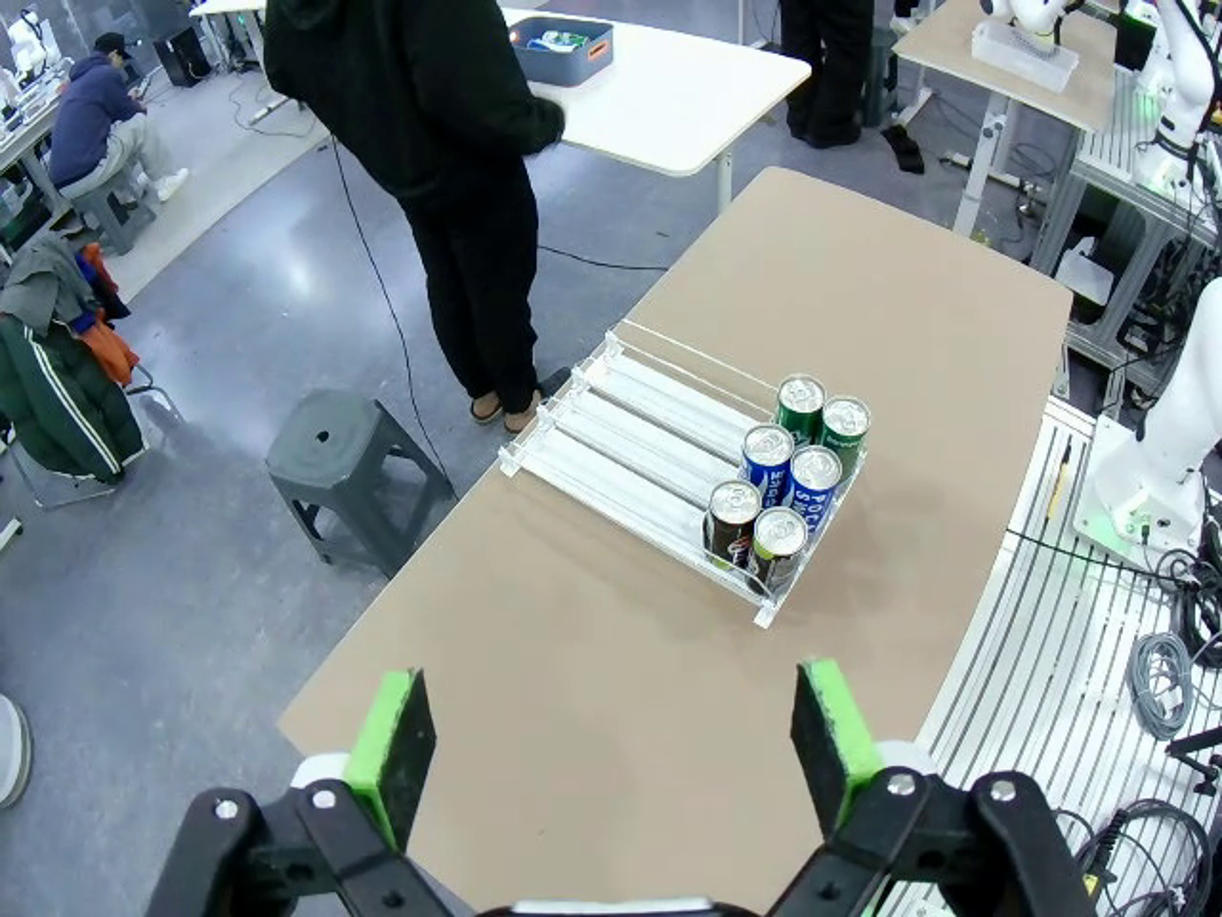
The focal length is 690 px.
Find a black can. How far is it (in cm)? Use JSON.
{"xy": [732, 514], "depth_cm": 65.6}
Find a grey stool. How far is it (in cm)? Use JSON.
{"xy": [329, 453], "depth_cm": 148.6}
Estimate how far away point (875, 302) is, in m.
0.954
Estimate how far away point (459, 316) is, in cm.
167.0
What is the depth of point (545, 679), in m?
0.711
